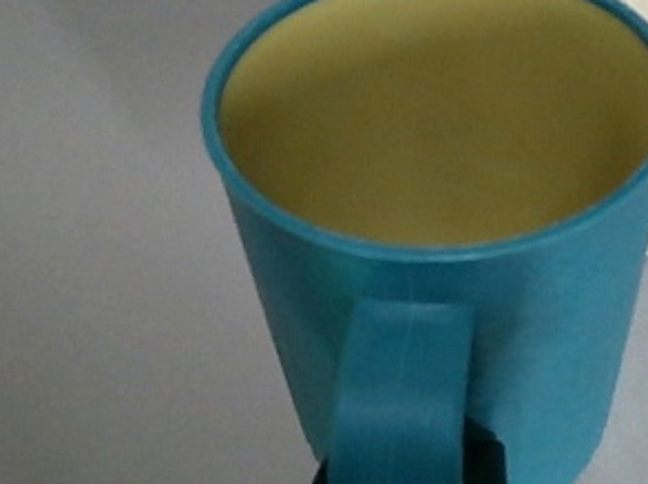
<question>i need the depth for the spot at pixel (507, 45)
[A] 0.18 m
[B] 0.12 m</question>
<answer>[A] 0.18 m</answer>
<question>Which is more close to camera, the cup located at (439, 211) or the spot at pixel (34, 104)?
[A] the cup located at (439, 211)
[B] the spot at pixel (34, 104)</question>
<answer>[A] the cup located at (439, 211)</answer>
<question>Give the depth of the spot at pixel (341, 387) relative to the camera.
[A] 0.02 m
[B] 0.12 m
[C] 0.04 m
[D] 0.07 m</question>
<answer>[B] 0.12 m</answer>
<question>Please tell me whether the spot at pixel (578, 401) or the spot at pixel (509, 261) is farther from the camera.
[A] the spot at pixel (578, 401)
[B] the spot at pixel (509, 261)</question>
<answer>[A] the spot at pixel (578, 401)</answer>
<question>Given 0.3 m, is the spot at pixel (472, 239) nearer the camera than that?
[A] No
[B] Yes</question>
<answer>[B] Yes</answer>
